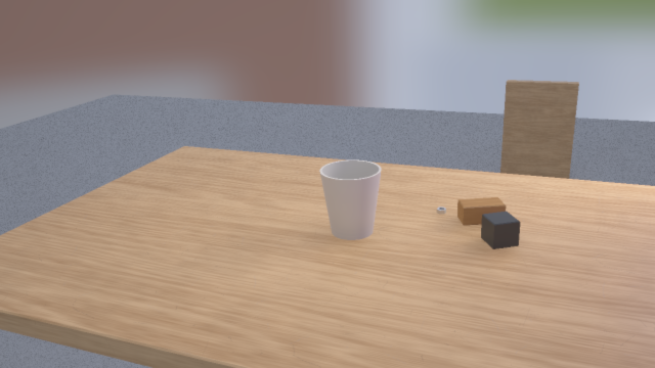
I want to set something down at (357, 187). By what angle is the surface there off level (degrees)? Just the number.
82
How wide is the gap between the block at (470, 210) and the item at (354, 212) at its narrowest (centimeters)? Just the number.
12.7
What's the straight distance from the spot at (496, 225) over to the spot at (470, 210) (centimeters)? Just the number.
8.2
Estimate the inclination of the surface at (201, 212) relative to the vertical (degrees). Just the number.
90
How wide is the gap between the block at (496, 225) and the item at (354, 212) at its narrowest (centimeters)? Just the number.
14.6
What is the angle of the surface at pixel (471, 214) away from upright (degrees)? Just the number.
0
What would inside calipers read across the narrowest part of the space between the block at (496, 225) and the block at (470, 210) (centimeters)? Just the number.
3.9
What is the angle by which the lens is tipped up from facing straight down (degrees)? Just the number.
70
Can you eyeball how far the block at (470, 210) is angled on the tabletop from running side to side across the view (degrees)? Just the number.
3
